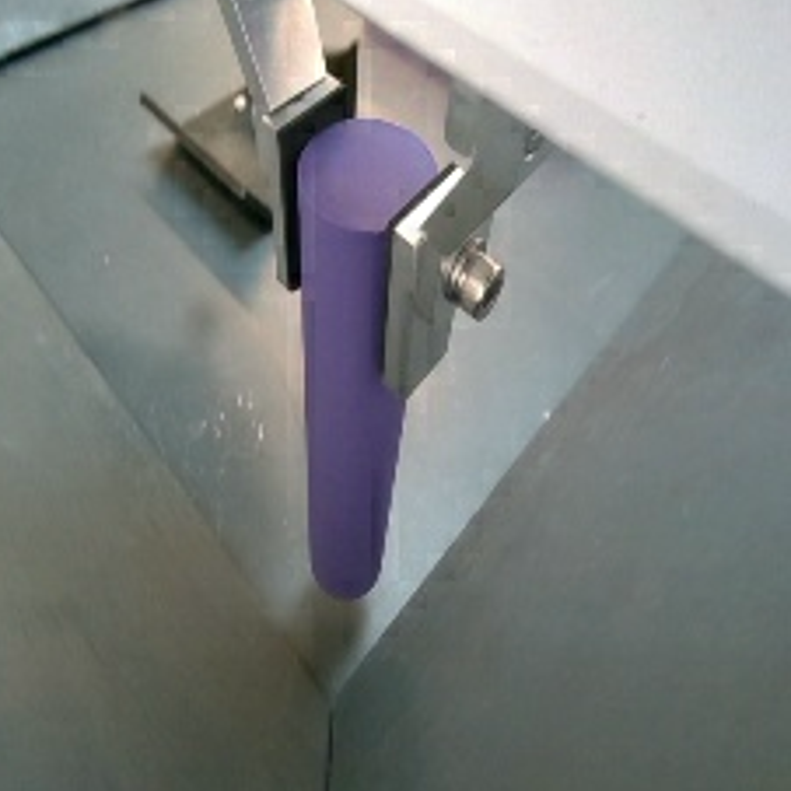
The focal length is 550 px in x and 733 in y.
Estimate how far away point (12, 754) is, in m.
0.142
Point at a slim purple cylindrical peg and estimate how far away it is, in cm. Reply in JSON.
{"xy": [358, 176], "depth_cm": 12.3}
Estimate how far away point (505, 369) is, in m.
0.330
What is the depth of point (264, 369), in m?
0.326
